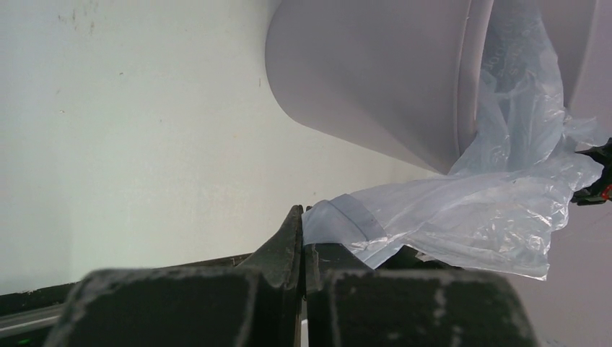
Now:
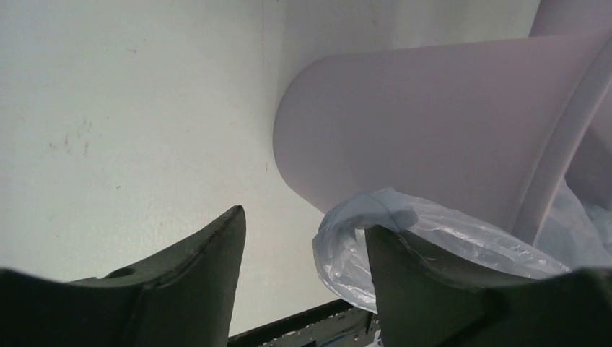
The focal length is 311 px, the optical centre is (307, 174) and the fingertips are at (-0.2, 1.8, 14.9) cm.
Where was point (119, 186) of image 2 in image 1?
[122, 73]
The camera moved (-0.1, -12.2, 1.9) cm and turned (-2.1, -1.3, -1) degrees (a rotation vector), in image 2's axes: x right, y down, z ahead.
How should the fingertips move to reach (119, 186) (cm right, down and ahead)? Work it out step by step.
Match in image 1: (122, 73)
Lens distortion: small
Without the rotation = (122, 73) rotated by (2.1, 1.3, 1) degrees = (131, 58)
Shift in y = 58 − 186 = -128 px
Pixels from centre = 58 − 174 = -116 px
Depth = (focal length × move down − pixels from centre × move ahead) / shift = (311 × (-12.2) − (-116) × 1.9) / (-128) = (-3794.2 − (-220.4)) / (-128) = -3573.8 / (-128) = 27.9 cm
Right of the camera = (x − centre x) × depth / focal length = (119 − 307) × 27.9 / 311 = -16.9 cm
Down from the camera = (y − centre y) × depth / focal length = (186 − 174) × 27.9 / 311 = 1.1 cm
From the fingertips = (right, down, depth) − fingertips = (-16.9, 1.1, 27.9) − (-0.2, 1.8, 14.9) = (-16.7, -0.7, 13.0) cm
Between the fingers? no
